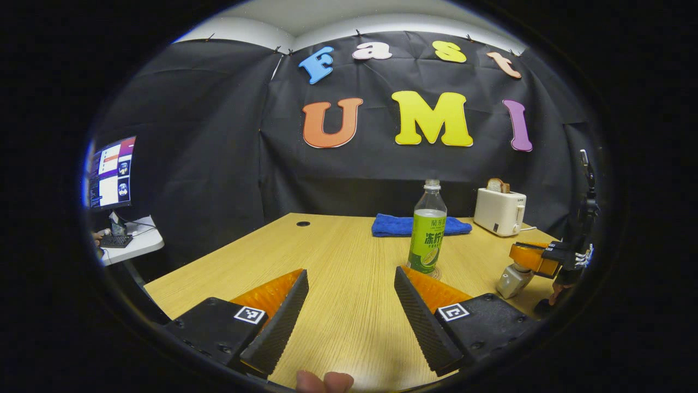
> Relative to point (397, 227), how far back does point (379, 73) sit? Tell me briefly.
In this image, point (379, 73) is behind point (397, 227) by roughly 8.2 centimetres.
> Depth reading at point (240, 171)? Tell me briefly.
The distance from the camera to point (240, 171) is 69.4 centimetres.
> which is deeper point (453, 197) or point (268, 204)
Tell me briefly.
Comparing point (453, 197) with point (268, 204), the object at greater depth is point (268, 204).
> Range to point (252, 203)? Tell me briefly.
The range from the camera to point (252, 203) is 74.8 centimetres.
